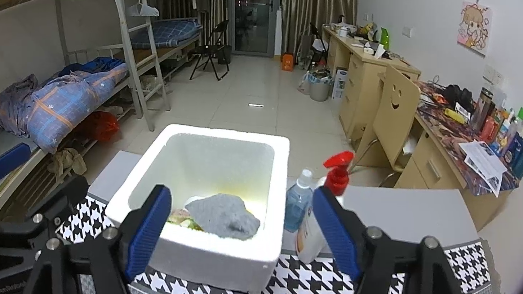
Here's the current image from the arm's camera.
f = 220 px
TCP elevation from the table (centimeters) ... 23.4
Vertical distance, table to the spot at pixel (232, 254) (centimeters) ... 16.1
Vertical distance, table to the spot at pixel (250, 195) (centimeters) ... 5.8
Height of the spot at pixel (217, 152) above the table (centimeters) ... 13.2
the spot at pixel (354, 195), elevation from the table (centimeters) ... 0.0
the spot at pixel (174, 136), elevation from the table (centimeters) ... 15.4
